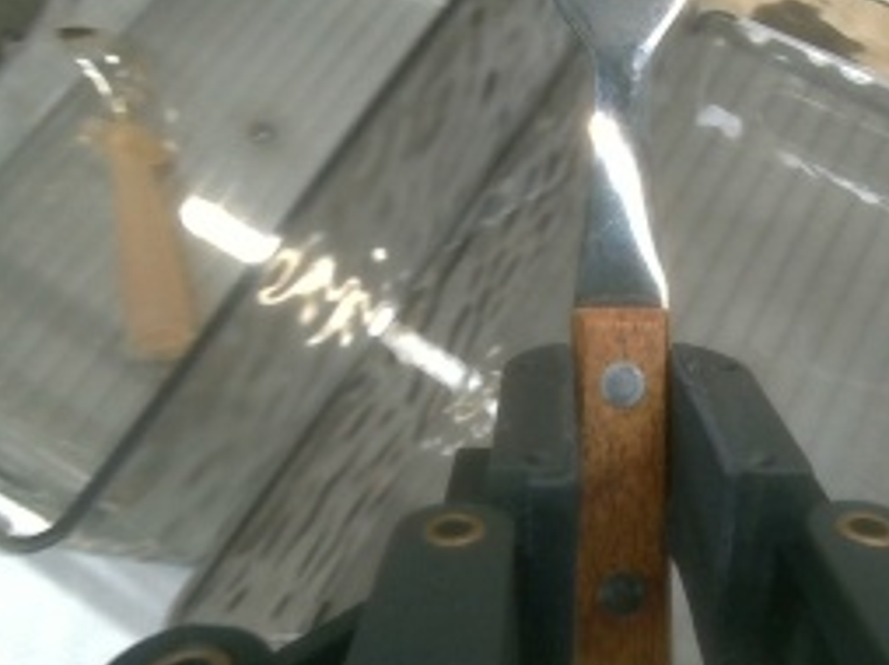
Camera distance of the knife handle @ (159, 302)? approx. 24.2 cm
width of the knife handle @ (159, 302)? approx. 1.9 cm
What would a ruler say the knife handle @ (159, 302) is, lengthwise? approx. 7.9 cm
